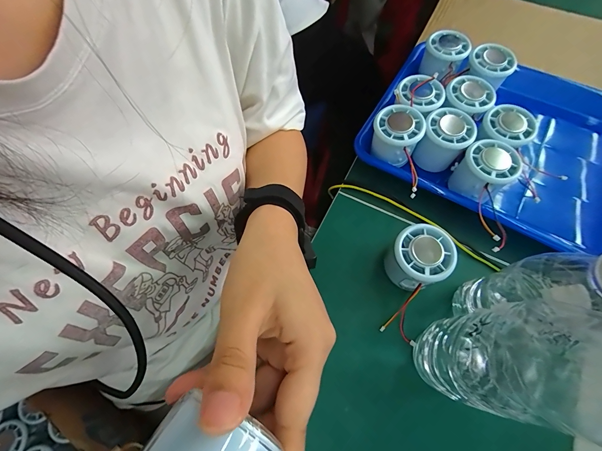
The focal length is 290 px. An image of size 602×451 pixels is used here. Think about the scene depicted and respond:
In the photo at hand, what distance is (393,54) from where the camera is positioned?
128.8cm

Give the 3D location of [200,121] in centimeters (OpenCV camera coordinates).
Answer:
(-7.3, -7.5, 21.1)

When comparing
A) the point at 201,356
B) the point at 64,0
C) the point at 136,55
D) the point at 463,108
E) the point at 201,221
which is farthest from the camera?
the point at 201,356

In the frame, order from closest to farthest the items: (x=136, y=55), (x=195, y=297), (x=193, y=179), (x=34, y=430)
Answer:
(x=136, y=55) → (x=193, y=179) → (x=195, y=297) → (x=34, y=430)

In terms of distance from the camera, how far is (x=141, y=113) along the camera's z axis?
178 mm

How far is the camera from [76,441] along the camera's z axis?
0.34 m

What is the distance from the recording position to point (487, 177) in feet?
0.98

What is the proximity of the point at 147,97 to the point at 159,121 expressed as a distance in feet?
0.05

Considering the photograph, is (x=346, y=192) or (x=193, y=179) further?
(x=346, y=192)

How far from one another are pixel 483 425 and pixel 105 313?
0.32 meters

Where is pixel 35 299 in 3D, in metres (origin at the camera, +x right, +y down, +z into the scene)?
(-0.150, 0.042, 0.164)

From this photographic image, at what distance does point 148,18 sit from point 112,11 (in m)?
0.02

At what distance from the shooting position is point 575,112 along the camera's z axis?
38.9cm

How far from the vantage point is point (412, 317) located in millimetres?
314

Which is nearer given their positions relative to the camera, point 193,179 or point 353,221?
point 193,179

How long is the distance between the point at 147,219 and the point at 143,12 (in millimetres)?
124

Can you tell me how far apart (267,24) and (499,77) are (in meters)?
0.31

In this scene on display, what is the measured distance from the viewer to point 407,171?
33.6 cm

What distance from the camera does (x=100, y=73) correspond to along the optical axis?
15.3 cm

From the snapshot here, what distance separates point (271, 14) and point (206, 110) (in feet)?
0.33

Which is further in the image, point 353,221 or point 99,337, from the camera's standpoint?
point 353,221

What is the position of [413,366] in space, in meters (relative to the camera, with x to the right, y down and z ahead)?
(0.110, 0.137, 0.283)

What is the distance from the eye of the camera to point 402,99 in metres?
0.34
